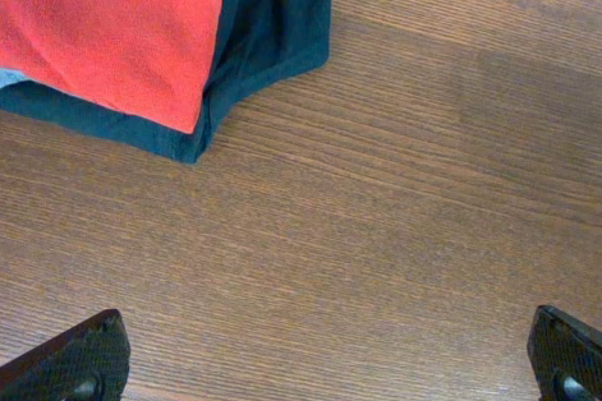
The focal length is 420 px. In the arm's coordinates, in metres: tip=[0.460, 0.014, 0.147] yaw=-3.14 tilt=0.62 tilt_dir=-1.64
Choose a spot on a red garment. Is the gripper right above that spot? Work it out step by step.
Red garment: at (96, 21)
Spot straight below the gripper: (317, 280)
Error right in the picture ≈ -0.090 m
Error up in the picture ≈ 0.105 m
Picture right, in the arm's axes = (cos(yaw), sin(yaw)) = (cos(-3.14), sin(-3.14)) = (-1.000, -0.002)
Picture up, in the arm's axes = (-sin(yaw), cos(yaw)) = (0.002, -1.000)
Move = error right * picture right + error up * picture up = -0.090 * (-1.000, -0.002) + 0.105 * (0.002, -1.000) = (0.090, -0.105) m
New position = tip + move = (0.460, 0.014) + (0.090, -0.105) = (0.550, -0.091) m
Length of the move = sqrt(0.090^2 + (-0.105)^2) = 0.138 m
Lined up (within 0.02 m)? 0.138 >= 0.02, so no
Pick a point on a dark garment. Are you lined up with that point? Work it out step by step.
Dark garment: at (275, 12)
Spot straight below the gripper: (317, 280)
Error right in the picture ≈ -0.029 m
Error up in the picture ≈ 0.161 m
Picture right, in the arm's axes = (cos(yaw), sin(yaw)) = (cos(-3.14), sin(-3.14)) = (-1.000, -0.002)
Picture up, in the arm's axes = (-sin(yaw), cos(yaw)) = (0.002, -1.000)
Move = error right * picture right + error up * picture up = -0.029 * (-1.000, -0.002) + 0.161 * (0.002, -1.000) = (0.029, -0.161) m
New position = tip + move = (0.460, 0.014) + (0.029, -0.161) = (0.489, -0.147) m
Length of the move = sqrt(0.029^2 + (-0.161)^2) = 0.164 m
Lined up (within 0.02 m)? 0.164 >= 0.02, so no
